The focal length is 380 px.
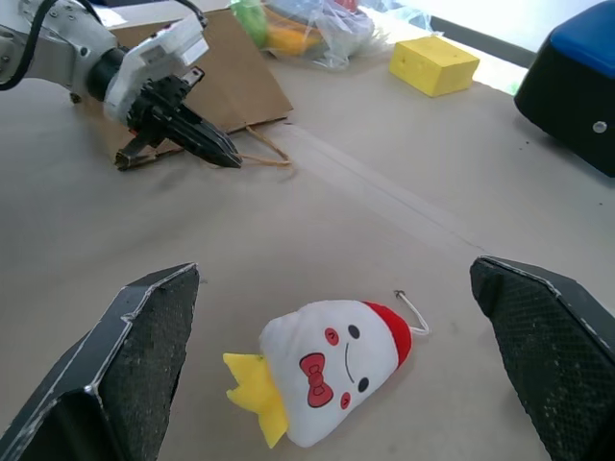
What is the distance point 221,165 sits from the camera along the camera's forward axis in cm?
36.6

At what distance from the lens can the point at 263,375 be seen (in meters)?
0.20

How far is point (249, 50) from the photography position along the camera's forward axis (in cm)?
46.4

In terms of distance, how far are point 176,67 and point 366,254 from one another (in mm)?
225

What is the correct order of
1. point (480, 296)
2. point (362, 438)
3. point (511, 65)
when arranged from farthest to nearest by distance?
point (511, 65)
point (362, 438)
point (480, 296)

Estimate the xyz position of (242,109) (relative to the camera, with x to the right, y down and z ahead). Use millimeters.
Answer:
(-69, -139, 431)

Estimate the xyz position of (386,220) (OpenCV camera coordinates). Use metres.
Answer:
(0.080, -0.010, 0.362)

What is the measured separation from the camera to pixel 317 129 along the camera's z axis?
45.4 centimetres

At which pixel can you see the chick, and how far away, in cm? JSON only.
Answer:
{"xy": [332, 379], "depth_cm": 20.4}

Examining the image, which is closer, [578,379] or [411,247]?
[578,379]

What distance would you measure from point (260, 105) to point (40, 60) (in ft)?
0.71

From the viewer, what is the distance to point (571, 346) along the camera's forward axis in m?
0.07

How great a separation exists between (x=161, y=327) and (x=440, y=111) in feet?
1.78

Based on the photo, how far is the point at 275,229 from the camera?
335 mm

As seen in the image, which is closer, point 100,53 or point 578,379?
point 578,379

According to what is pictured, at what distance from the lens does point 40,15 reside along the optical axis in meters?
0.28

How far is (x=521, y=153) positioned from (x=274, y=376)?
445 millimetres

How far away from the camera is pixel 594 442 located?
6.4 centimetres
